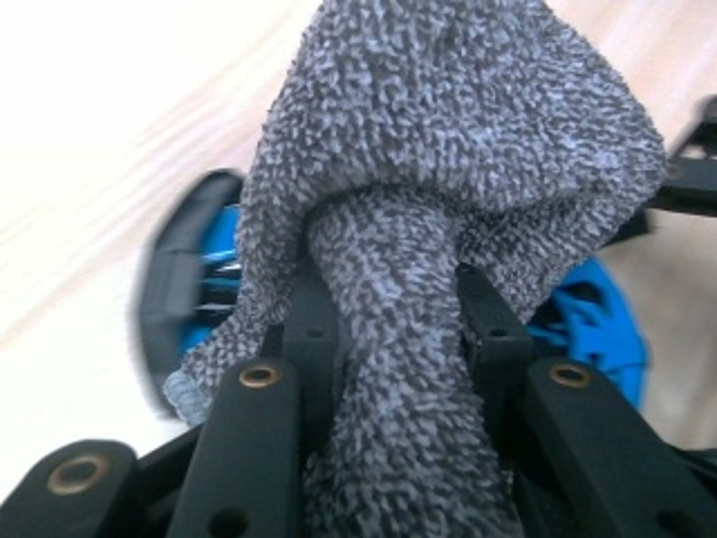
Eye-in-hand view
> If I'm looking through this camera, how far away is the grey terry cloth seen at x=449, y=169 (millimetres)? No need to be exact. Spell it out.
eighty-two millimetres
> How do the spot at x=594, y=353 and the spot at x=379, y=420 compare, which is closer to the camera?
the spot at x=379, y=420
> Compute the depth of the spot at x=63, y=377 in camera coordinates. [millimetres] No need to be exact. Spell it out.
one hundred thirty-eight millimetres
